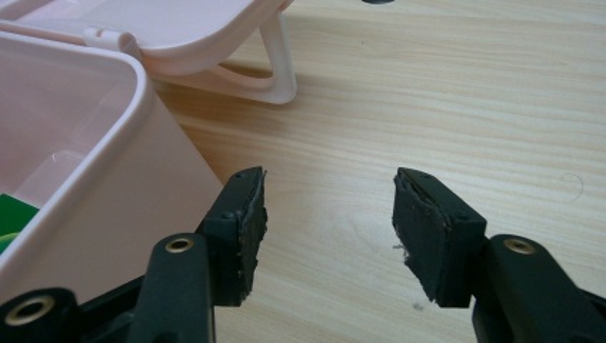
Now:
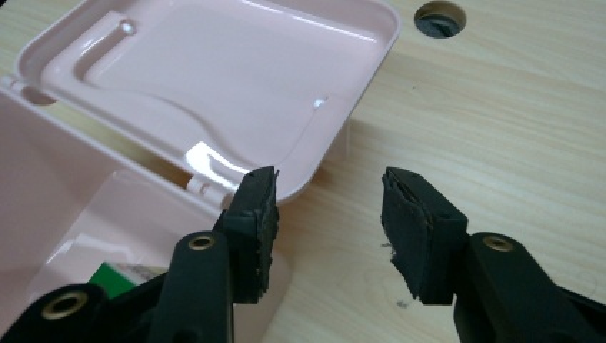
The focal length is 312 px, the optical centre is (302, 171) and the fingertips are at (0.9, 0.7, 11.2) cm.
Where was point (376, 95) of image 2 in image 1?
[326, 53]
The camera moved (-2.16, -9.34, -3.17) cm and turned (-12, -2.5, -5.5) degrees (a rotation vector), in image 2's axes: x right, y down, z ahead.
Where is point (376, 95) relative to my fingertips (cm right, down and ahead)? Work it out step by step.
Same point in image 1: (326, 53)
Lens distortion: small
Corrected for the turn = (326, 53) rotated by (12, 2.5, 5.5) degrees = (359, -26)
Parallax in y = -26 − 95 = -121 px
Pixels from centre = -26 − 171 = -197 px
Depth = (focal length × move down − pixels from centre × move ahead) ÷ parallax = (312 × (-9.34) − (-197) × (-3.17)) ÷ (-121) = (-2914.08 − 624.49) ÷ (-121) = -3538.57 ÷ (-121) = 29.2 cm
Right of the camera = (x − centre x) × depth ÷ focal length = (376 − 302) × 29.2 ÷ 312 = 6.9 cm
Down from the camera = (y − centre y) × depth ÷ focal length = (95 − 171) × 29.2 ÷ 312 = -7.1 cm
From the fingertips = (right, down, depth) − fingertips = (6.9, -7.1, 29.2) − (0.9, 0.7, 11.2) = (6.0, -7.8, 18.0) cm
Would the fingertips close on that exact spot? no
